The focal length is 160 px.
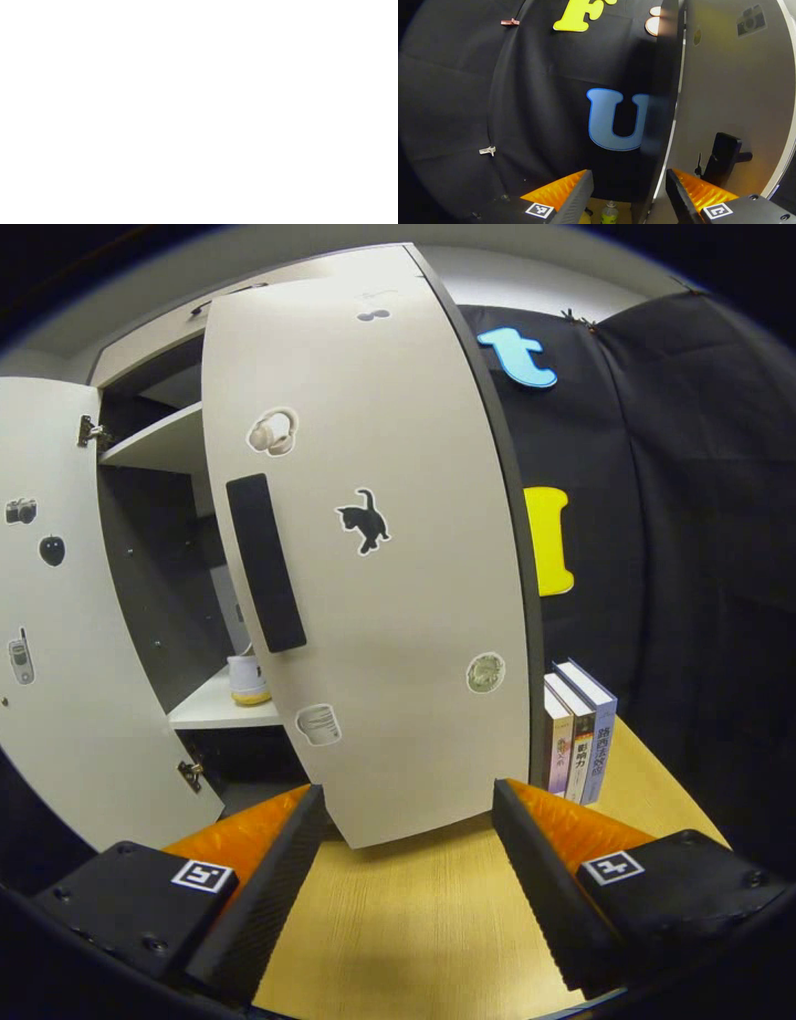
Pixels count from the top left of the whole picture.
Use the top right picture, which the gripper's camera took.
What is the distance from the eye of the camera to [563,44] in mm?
700

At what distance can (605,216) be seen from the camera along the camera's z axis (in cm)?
48.4

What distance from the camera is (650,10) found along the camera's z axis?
62.9 centimetres

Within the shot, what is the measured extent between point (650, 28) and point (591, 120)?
574 millimetres

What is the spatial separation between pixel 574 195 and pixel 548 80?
0.692m

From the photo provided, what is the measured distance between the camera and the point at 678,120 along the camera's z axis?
30.5cm

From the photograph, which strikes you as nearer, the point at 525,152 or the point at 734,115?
the point at 734,115

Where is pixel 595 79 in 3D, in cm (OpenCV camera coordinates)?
(-0.6, -16.2, 70.1)

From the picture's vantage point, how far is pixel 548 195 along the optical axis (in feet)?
0.338

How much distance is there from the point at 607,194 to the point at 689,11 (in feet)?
3.124

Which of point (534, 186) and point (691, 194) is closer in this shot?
point (691, 194)

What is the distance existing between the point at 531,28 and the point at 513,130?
1.945ft

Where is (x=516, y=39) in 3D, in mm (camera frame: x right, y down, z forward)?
(-446, -402, 685)

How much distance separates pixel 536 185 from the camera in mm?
798

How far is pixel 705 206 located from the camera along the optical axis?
68 mm

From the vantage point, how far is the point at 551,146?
76.1 cm

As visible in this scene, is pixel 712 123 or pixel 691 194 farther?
pixel 712 123
